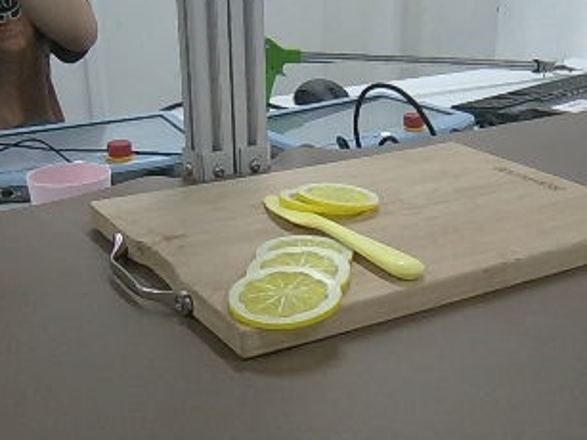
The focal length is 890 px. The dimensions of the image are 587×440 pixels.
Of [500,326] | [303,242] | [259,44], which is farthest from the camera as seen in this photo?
[259,44]

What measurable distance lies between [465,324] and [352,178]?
0.746 feet

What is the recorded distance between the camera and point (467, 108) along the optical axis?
1.371 metres

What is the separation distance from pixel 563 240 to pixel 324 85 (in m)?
0.983

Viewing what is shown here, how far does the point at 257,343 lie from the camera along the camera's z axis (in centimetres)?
44.3

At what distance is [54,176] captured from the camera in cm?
86.3

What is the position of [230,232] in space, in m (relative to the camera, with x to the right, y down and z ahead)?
(-0.040, 0.008, 0.571)

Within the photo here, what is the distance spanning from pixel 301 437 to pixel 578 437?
0.120 m

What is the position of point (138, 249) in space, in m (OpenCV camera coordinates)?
(-0.096, 0.019, 0.562)

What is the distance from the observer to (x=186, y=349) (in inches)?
18.04

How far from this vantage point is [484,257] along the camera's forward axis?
1.730 feet

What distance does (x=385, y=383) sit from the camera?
0.421 metres

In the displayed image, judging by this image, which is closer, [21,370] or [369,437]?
[369,437]

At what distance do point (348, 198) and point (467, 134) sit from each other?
30.9 centimetres

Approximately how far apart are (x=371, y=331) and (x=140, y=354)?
0.399 ft

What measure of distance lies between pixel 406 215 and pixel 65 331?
23.9 centimetres

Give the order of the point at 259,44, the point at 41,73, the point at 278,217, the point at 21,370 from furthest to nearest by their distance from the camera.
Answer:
the point at 41,73, the point at 259,44, the point at 278,217, the point at 21,370

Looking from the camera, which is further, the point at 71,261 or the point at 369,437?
the point at 71,261

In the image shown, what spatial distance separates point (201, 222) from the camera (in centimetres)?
59.1

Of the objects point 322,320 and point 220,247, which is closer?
point 322,320

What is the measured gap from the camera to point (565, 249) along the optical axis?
54.4 centimetres

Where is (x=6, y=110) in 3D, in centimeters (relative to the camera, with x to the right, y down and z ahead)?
(-50.0, -19.0, 160.3)

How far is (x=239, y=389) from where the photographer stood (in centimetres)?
41.9
